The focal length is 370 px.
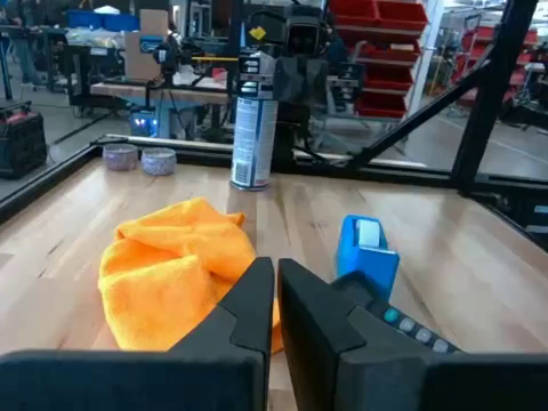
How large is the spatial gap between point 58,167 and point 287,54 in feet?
1.34

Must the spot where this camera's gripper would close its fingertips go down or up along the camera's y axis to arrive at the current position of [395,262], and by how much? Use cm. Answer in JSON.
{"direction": "down", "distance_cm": 3.1}

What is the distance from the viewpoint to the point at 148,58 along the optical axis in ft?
7.36

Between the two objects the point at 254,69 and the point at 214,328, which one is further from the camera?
the point at 254,69

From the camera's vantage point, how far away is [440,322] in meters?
0.37

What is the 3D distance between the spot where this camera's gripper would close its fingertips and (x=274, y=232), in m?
0.39

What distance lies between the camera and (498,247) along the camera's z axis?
1.777ft

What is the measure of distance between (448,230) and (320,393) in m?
0.56

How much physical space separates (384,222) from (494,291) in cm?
17.6

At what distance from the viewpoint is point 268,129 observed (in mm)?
580

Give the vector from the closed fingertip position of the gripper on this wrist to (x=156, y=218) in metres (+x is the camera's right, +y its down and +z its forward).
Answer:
(-0.127, -0.006, 0.282)

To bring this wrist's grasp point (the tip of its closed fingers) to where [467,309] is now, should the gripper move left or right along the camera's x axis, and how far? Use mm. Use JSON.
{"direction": "right", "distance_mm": 197}

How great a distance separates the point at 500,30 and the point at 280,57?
395 mm

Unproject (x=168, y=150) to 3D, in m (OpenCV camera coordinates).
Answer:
(-0.202, -0.106, 0.691)

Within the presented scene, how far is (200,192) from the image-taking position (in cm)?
59.7

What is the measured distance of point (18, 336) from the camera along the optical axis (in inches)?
10.79

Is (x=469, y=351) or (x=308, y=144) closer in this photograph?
(x=469, y=351)

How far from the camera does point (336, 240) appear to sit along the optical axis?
0.50m

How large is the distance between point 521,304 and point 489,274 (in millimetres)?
54

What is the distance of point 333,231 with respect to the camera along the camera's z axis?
0.52 metres

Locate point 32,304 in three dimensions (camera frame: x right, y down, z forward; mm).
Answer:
(-216, 88, 309)

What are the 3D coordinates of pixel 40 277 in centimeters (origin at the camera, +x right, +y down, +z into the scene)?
(-23.1, 7.2, 34.4)

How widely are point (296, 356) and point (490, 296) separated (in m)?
0.42

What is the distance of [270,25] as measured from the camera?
529 mm

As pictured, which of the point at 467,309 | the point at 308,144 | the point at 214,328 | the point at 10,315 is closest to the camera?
the point at 214,328

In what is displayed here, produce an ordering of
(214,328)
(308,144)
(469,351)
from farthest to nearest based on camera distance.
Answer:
(308,144), (469,351), (214,328)

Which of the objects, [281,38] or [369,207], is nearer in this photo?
[281,38]
